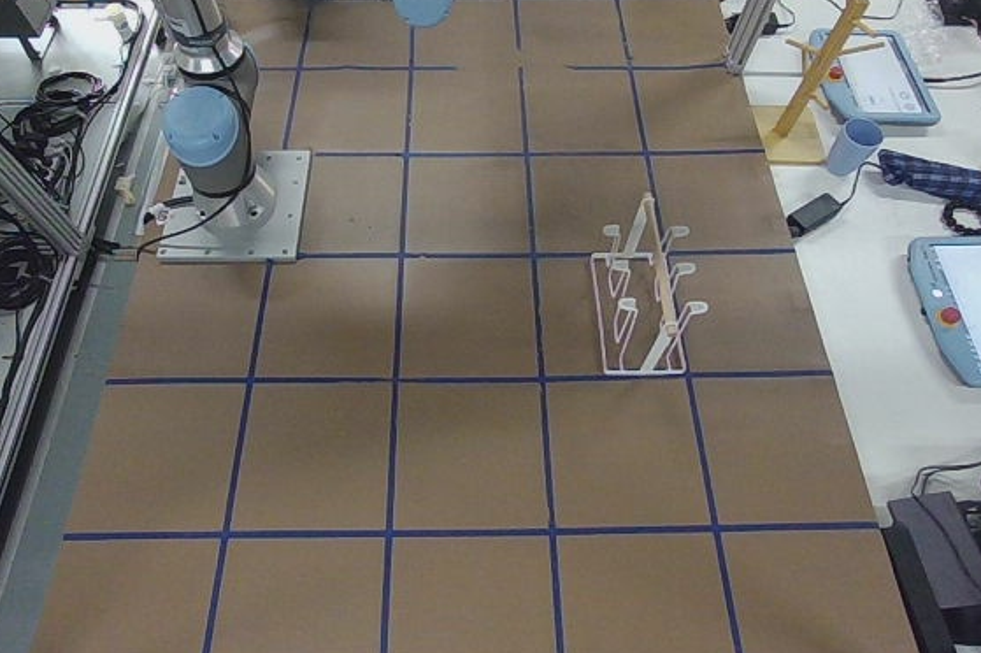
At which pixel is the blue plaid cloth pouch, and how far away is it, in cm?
(925, 178), 130.8 cm
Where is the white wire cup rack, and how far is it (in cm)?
(641, 320), 111.1 cm
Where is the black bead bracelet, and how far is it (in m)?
(957, 216), 1.304 m
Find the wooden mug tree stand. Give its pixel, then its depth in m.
(794, 137), 1.394 m
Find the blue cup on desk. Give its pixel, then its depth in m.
(859, 137), 1.305 m
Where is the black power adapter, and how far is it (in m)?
(827, 206), 1.298 m
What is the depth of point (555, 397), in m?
1.05
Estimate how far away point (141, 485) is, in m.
0.98
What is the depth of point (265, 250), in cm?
117.5
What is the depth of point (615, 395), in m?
1.04
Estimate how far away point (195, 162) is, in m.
1.05
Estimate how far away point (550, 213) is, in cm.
122.4
